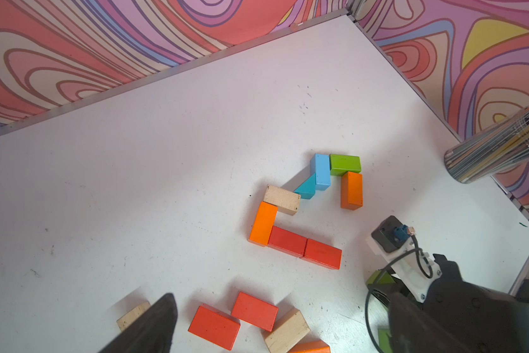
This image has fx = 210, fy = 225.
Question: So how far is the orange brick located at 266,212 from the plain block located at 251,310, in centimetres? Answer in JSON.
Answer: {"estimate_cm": 12.8}

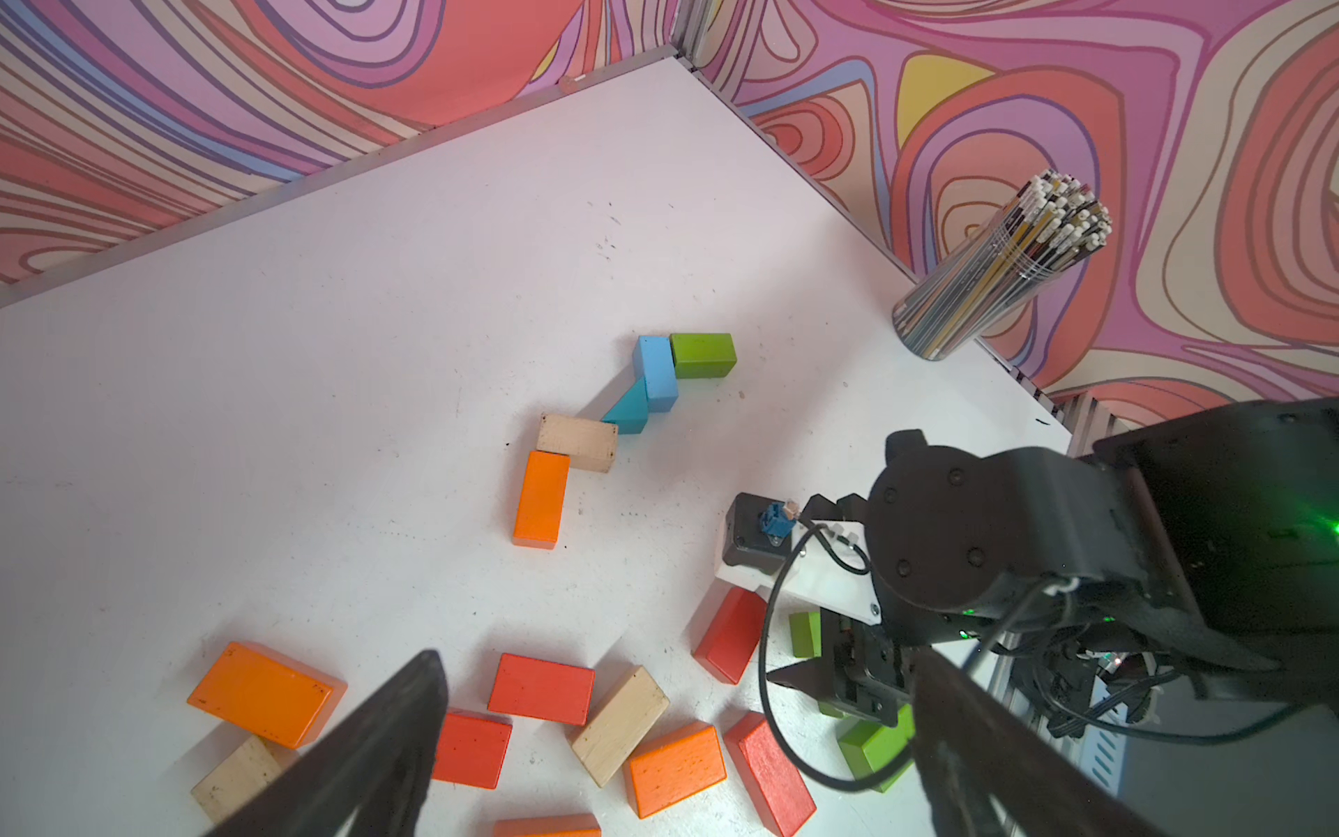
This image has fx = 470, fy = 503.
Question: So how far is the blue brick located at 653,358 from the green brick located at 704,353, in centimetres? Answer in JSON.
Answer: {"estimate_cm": 4.9}

